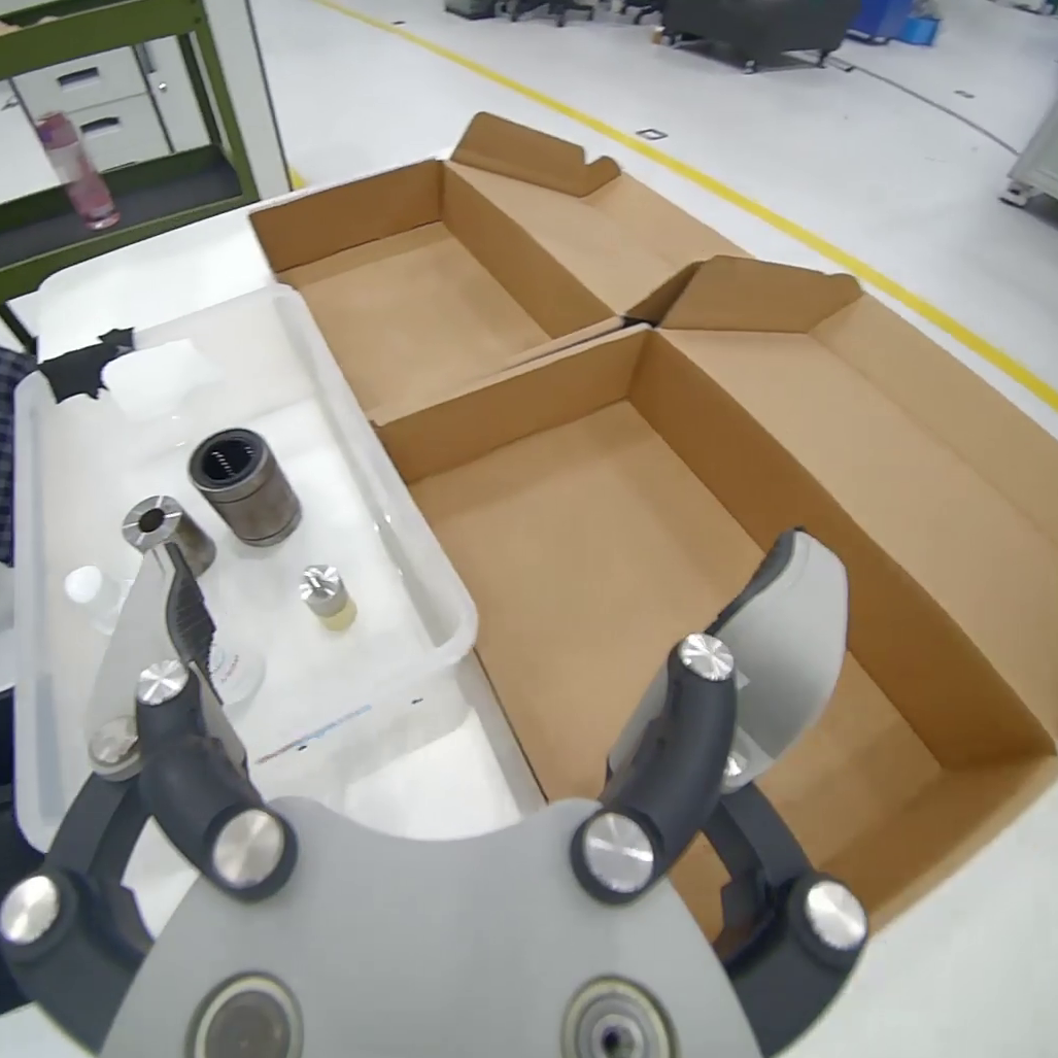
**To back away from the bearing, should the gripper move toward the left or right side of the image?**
Right

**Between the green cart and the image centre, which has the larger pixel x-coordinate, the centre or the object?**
The centre

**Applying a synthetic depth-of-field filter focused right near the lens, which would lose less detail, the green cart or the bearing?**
The bearing

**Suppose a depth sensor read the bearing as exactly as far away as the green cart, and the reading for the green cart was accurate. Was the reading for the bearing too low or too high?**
Too high

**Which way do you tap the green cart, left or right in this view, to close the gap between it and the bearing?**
Right

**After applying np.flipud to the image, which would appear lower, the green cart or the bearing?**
The green cart

